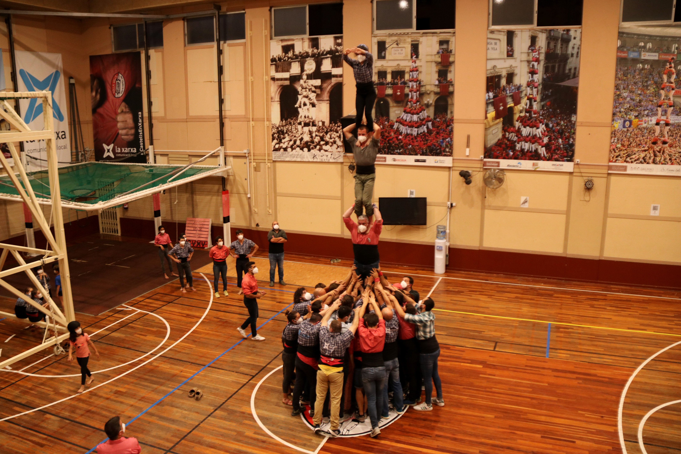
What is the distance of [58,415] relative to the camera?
862 centimetres

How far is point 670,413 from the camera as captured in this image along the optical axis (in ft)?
28.0

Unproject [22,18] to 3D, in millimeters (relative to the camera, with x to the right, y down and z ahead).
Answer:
(-10281, -6723, 17203)

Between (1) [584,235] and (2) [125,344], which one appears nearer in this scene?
(2) [125,344]

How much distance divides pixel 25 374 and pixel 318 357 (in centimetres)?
593

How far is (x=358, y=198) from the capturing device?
8.48 m

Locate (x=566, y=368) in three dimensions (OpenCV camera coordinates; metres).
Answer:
(4.26, 2.66, 10.01)

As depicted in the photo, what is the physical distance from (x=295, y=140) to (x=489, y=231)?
652 cm

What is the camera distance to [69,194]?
13305mm

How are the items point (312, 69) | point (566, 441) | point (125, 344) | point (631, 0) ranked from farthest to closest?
point (312, 69) > point (631, 0) > point (125, 344) > point (566, 441)

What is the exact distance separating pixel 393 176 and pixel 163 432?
10.0m

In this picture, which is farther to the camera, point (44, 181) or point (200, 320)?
point (44, 181)

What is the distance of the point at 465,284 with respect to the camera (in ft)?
48.0

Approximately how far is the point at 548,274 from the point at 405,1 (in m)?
8.63

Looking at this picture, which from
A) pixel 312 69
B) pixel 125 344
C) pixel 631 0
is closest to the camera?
pixel 125 344

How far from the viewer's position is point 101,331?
11.7 meters

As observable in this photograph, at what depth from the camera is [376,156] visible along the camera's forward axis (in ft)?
28.0

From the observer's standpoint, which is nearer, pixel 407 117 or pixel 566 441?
pixel 566 441

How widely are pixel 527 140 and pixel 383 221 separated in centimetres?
461

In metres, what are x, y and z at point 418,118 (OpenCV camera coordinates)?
(2.26, -3.13, 15.35)

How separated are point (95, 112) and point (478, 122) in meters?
13.6

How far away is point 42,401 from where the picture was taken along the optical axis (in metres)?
9.04

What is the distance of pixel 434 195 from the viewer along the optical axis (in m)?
15.6
